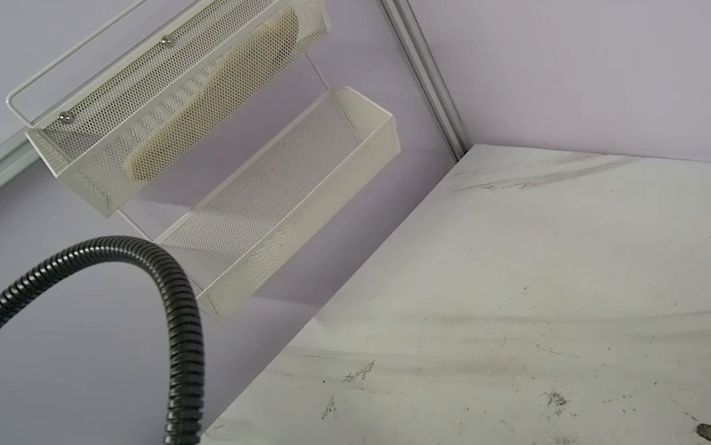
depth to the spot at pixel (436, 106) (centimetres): 80
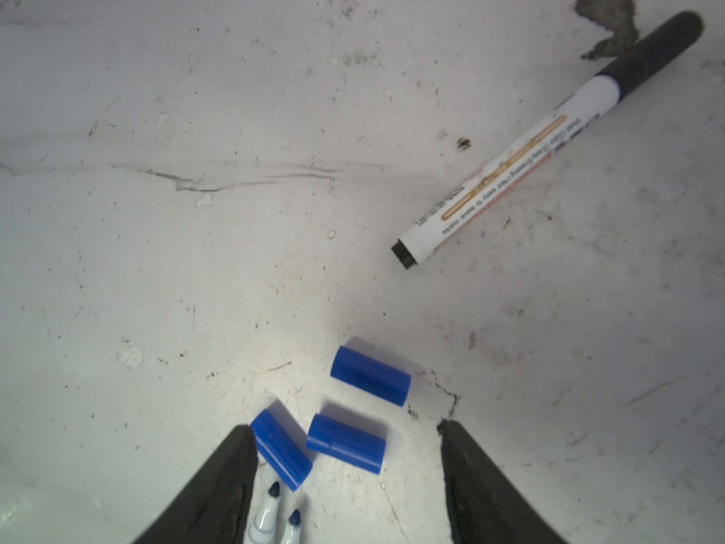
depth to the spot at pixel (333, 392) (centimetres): 15
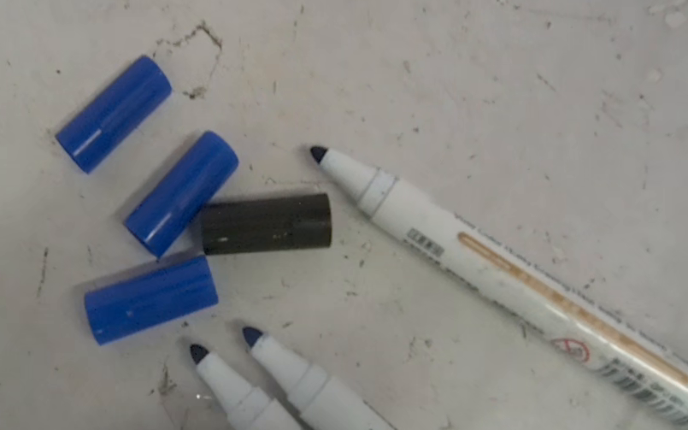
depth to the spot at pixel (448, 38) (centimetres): 19
